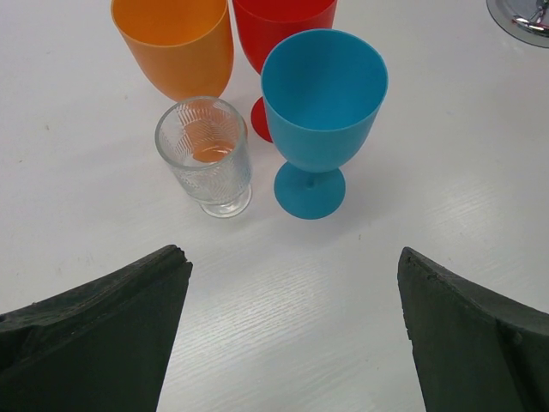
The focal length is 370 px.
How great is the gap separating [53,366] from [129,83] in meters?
0.44

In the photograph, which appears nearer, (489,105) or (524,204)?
(524,204)

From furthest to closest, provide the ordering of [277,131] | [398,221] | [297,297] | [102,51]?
[102,51], [398,221], [297,297], [277,131]

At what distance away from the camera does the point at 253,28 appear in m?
0.27

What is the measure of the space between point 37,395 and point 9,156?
0.44 meters

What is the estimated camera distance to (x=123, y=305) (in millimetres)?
101

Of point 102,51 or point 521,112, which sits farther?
point 102,51

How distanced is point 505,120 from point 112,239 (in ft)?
1.48

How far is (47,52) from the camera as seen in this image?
1.572 ft

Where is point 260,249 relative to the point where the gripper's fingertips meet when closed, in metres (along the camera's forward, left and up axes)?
(0.218, 0.020, -0.024)

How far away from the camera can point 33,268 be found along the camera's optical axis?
371 mm

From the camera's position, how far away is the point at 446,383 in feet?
0.30

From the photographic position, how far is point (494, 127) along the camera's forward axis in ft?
1.34

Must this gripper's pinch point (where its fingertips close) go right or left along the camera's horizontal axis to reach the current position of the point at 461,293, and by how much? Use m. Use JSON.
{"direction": "right", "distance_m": 0.040}

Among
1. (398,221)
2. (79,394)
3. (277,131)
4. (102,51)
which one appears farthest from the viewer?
(102,51)

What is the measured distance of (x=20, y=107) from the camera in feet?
1.47

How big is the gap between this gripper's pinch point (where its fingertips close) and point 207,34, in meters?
0.18

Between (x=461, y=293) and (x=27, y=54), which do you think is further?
(x=27, y=54)

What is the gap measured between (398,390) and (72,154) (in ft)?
1.33

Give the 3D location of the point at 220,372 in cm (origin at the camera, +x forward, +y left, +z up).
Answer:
(32.6, 4.7, -14.5)

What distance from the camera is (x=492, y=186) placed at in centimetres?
38.1

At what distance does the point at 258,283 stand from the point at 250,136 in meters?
0.17

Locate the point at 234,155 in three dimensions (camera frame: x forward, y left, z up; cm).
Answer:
(28.5, 2.9, 3.8)

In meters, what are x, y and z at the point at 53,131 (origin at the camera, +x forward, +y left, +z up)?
(0.432, 0.245, 0.083)

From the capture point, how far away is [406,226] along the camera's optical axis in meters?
0.37

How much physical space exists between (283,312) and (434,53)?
0.37m

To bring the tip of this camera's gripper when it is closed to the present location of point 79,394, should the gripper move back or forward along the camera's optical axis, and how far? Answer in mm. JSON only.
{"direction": "back", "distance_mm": 67}
